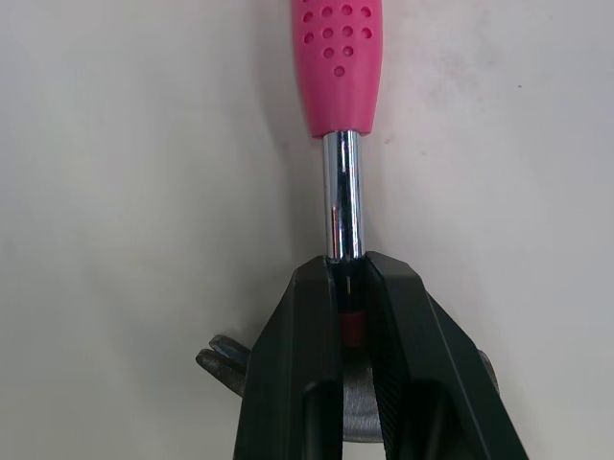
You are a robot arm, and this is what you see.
How far back from the lens is pixel (515, 308)?
A. 10.1cm B. 5.1cm
A
How far back from the lens is pixel (450, 318)?
A. 13.5cm B. 6.8cm C. 26.7cm
B
How far back from the lens is pixel (381, 53)?
A. 15.4cm B. 8.7cm C. 27.3cm D. 4.9cm
B
